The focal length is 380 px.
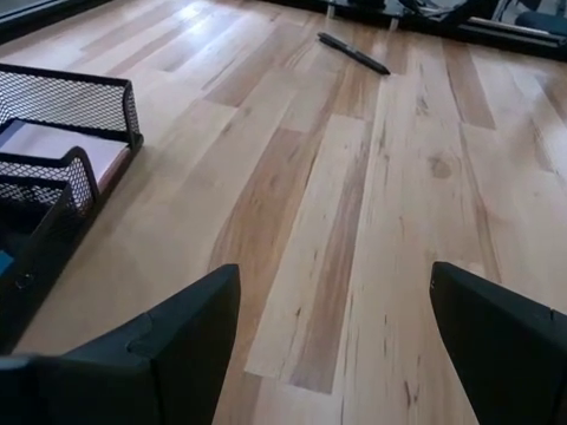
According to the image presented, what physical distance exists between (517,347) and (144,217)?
239 mm

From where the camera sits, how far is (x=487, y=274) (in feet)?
0.83

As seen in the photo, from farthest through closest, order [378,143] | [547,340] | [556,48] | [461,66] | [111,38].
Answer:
[556,48] → [461,66] → [111,38] → [378,143] → [547,340]

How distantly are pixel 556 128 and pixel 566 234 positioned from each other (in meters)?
0.20

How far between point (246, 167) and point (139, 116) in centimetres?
12.0

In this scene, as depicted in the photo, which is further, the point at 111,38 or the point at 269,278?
the point at 111,38

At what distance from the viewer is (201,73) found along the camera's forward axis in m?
0.43

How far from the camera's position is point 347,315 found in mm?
220

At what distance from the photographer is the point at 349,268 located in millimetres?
246

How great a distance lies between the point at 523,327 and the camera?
0.07 metres

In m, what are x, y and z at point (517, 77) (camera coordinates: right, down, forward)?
(0.340, -0.196, 0.531)

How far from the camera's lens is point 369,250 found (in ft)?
0.85

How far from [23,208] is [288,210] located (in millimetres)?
168

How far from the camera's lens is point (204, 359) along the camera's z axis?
0.08 m

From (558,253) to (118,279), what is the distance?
30.5cm

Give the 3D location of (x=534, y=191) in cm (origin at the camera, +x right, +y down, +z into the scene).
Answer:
(22.5, -1.9, 32.7)

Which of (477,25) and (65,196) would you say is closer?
(65,196)

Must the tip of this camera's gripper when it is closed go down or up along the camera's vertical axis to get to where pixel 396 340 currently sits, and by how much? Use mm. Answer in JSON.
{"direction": "down", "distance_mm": 52}

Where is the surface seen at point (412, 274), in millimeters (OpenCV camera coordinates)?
(86, 41, 247)

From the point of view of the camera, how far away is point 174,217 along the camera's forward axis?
0.27 meters

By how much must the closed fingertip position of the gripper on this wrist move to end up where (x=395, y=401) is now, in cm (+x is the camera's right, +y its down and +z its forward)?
(3.9, 7.4, 7.7)

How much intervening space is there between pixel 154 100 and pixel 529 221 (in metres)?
0.35

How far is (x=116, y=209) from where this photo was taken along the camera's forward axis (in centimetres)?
26.7

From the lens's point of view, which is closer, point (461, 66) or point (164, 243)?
point (164, 243)

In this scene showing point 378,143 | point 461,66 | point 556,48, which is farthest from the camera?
point 556,48

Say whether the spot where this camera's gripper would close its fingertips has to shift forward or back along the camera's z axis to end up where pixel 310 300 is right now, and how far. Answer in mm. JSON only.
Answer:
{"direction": "forward", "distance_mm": 117}

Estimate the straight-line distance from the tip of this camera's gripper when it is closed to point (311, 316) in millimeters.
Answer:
116
